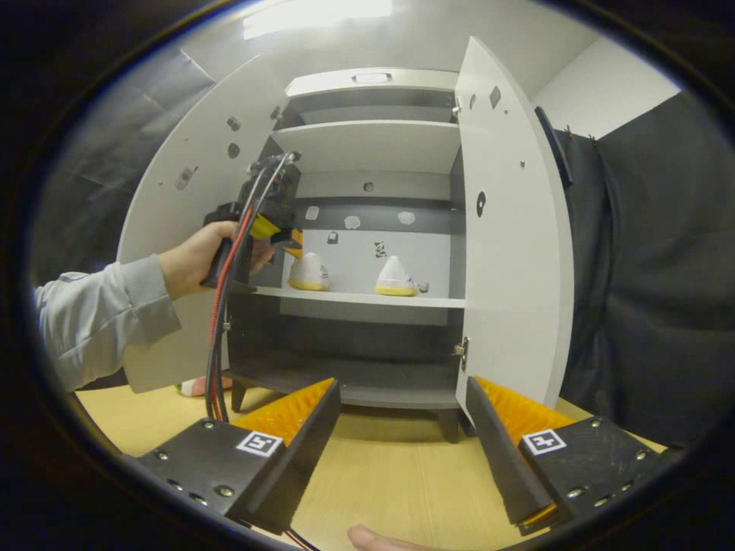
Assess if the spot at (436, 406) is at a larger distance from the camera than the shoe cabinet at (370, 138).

no

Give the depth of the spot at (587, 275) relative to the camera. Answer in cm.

~68.2 centimetres

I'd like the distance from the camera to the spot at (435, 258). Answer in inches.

~26.0 inches

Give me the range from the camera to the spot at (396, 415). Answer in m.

~0.499 metres

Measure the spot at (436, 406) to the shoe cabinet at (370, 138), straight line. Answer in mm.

~693 millimetres

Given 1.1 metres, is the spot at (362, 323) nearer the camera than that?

yes

